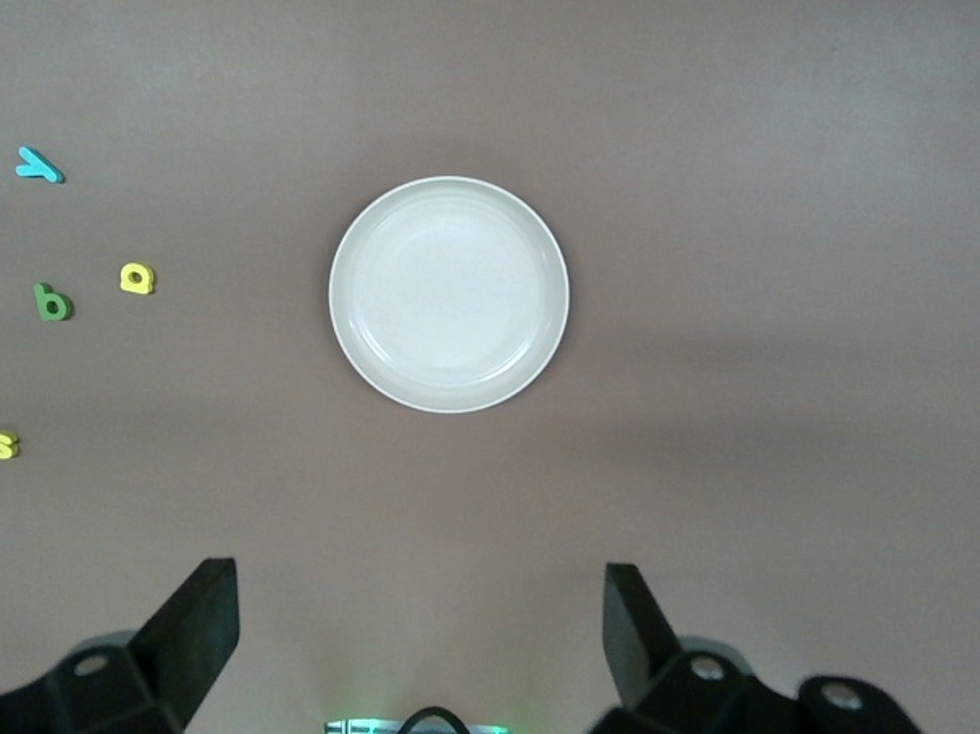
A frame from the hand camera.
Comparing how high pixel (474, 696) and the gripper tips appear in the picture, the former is lower.
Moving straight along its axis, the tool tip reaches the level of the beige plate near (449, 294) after 0.381 metres.
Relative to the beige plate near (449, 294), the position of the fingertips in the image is lower.
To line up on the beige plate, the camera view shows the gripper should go up.
